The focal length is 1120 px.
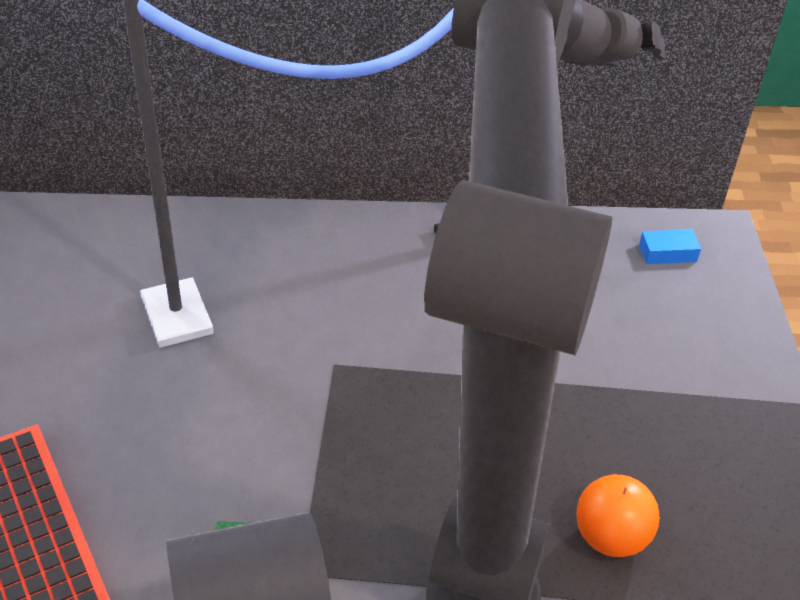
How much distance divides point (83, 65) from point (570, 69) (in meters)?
0.638

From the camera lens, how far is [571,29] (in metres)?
0.967

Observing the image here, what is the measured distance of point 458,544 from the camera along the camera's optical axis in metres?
0.950

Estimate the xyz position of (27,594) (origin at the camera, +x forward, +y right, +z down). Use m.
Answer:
(1.032, -0.344, 0.272)

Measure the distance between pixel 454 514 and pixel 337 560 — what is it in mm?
170

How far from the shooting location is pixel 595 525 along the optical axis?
3.482 feet

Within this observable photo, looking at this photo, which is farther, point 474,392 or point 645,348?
point 645,348

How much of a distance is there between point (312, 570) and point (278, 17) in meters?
0.904

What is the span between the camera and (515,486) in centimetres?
80.8

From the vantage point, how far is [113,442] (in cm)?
117.7

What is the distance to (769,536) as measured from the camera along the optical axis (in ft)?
3.685

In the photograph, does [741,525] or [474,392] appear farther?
[741,525]

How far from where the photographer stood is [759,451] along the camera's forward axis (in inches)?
47.24

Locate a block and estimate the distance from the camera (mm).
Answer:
[669,246], 1400 mm

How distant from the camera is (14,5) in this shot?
1.397 m

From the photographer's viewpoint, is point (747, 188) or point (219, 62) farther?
point (747, 188)

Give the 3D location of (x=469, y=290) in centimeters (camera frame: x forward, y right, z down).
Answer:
(60.6, 3.8, -0.5)

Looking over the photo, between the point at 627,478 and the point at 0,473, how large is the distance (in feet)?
2.046
